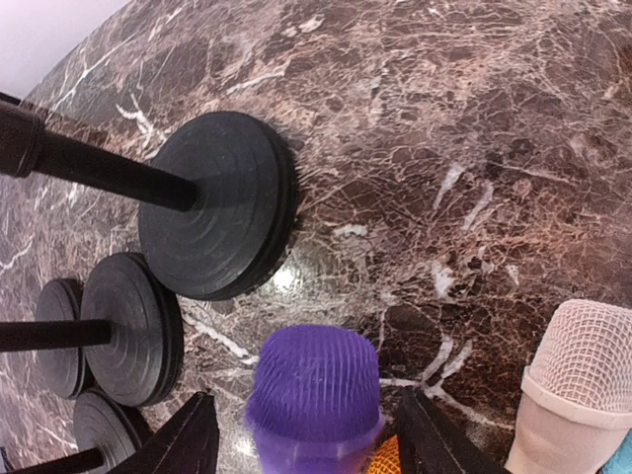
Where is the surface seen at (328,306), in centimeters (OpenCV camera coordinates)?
(1.0, 3.2, 15.4)

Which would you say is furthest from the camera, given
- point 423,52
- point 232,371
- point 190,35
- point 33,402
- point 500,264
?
point 33,402

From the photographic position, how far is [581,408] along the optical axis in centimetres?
6.6

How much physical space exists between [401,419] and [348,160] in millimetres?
115

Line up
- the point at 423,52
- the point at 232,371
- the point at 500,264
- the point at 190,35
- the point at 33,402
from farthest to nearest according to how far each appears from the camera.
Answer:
the point at 33,402 > the point at 190,35 > the point at 232,371 > the point at 423,52 > the point at 500,264

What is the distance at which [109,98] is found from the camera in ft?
0.888

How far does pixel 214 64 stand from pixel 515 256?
21.6 cm

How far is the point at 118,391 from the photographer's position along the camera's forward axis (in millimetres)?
189

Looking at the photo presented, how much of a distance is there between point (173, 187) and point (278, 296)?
7.5 centimetres

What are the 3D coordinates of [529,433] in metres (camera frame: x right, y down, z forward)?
(0.071, 0.062, 0.079)

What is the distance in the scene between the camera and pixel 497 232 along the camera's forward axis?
12.6 cm

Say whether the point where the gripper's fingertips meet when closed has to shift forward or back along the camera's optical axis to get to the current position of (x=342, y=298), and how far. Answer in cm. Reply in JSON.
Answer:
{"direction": "forward", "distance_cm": 5.8}

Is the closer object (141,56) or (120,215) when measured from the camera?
(120,215)

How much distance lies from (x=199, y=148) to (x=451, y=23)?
0.505 ft

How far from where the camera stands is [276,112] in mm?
181

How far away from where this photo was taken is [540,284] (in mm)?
115

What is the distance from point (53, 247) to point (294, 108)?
11.42 inches

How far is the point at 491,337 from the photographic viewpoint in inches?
4.79

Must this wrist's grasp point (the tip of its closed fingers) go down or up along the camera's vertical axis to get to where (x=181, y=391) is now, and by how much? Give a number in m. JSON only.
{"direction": "down", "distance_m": 0.044}

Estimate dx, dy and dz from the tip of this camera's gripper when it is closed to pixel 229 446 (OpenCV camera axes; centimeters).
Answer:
(-4.5, 6.9, 7.3)

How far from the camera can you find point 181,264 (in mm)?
174

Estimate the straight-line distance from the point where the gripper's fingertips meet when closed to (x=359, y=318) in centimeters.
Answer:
6.0

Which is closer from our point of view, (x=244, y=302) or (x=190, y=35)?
(x=244, y=302)

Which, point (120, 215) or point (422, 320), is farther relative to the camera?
point (120, 215)

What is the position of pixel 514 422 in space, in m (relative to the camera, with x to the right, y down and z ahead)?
(0.089, 0.079, 0.111)

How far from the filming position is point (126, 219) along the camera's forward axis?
8.95 inches

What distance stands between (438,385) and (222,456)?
0.132 metres
